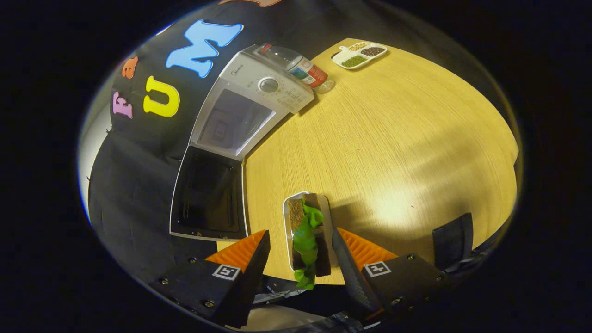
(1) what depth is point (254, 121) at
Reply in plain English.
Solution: 43.1 centimeters, roughly.
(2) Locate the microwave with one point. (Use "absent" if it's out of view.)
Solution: (240, 120)
